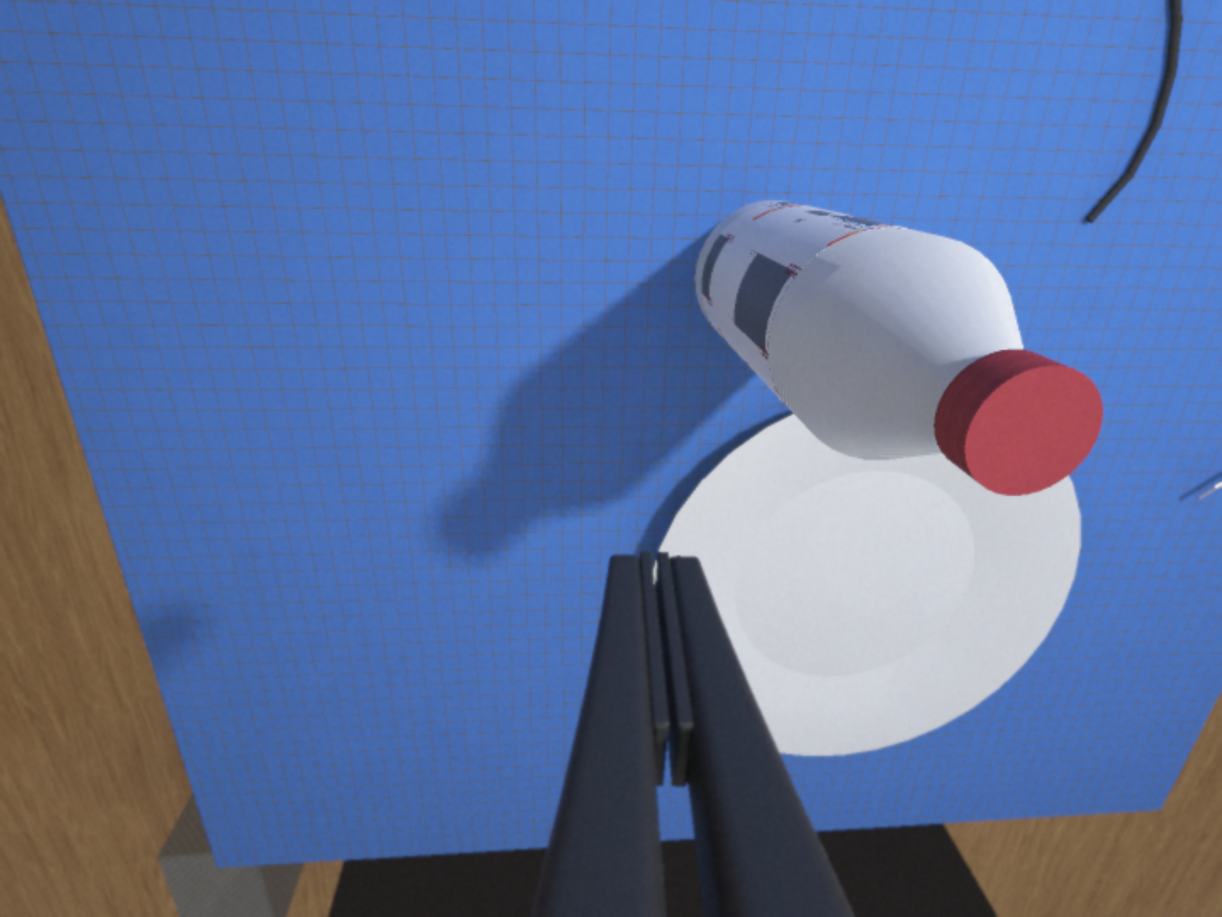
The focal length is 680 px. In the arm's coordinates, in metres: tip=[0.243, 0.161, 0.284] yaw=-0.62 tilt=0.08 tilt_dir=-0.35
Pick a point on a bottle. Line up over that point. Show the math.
Bottle: pixel (893, 345)
Spot straight below the gripper: (587, 310)
Gap right in the image ≈ 0.067 m
Gap up in the image ≈ 0.028 m (measured parallel to the ground, though from here the point appears below the landing spot)
Image right, in the arm's axes = (cos(yaw), sin(yaw)) = (cos(-0.62), sin(-0.62)) = (0.814, -0.581)
Image up, in the arm's axes = (-sin(yaw), cos(yaw)) = (0.581, 0.814)
Move = gap right × image right + gap up × image up = 0.067 × (0.814, -0.581) + 0.028 × (0.581, 0.814) = (0.071, -0.016) m
New position = tip + move = (0.243, 0.161) + (0.071, -0.016) = (0.314, 0.145) m
Length of the move = √(0.071² + (-0.016)²) = 0.073 m
Lined up before moving (within 0.02 m)? 0.073 ≥ 0.02, so no
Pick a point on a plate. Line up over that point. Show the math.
Plate: pixel (873, 585)
Spot straight below the gripper: (587, 310)
Gap right in the image ≈ 0.171 m
Gap up in the image ≈ -0.158 m
Image right, in the arm's axes = (cos(yaw), sin(yaw)) = (cos(-0.62), sin(-0.62)) = (0.814, -0.581)
Image up, in the arm's axes = (-sin(yaw), cos(yaw)) = (0.581, 0.814)
Move = gap right × image right + gap up × image up = 0.171 × (0.814, -0.581) + (-0.158) × (0.581, 0.814) = (0.047, -0.228) m
New position = tip + move = (0.243, 0.161) + (0.047, -0.228) = (0.290, -0.067) m
Length of the move = √(0.047² + (-0.228)²) = 0.233 m
Lined up before moving (within 0.02 m)? 0.233 ≥ 0.02, so no
